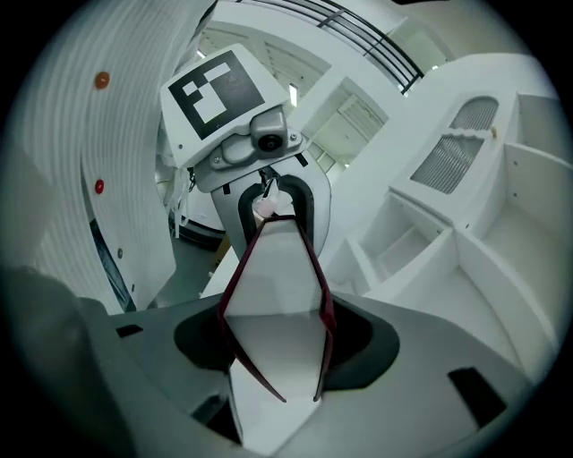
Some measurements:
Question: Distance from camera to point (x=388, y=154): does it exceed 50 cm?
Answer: yes

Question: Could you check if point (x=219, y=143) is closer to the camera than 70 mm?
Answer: no

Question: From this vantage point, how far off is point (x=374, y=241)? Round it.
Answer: ~53 cm

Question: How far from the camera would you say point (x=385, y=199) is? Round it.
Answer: ~44 cm

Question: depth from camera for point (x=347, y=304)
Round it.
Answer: ~8 cm

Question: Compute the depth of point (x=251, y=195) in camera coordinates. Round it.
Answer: ~12 cm

